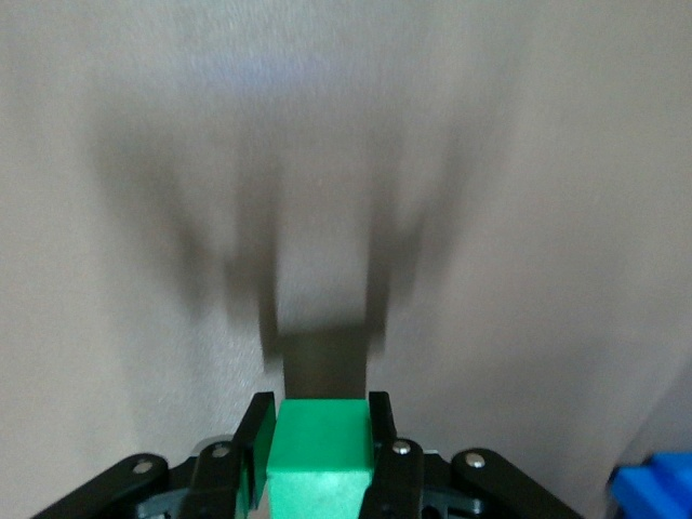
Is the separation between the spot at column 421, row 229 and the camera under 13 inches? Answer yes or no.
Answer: yes
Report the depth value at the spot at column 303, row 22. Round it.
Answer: 5 inches
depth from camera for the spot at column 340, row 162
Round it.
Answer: 6 inches
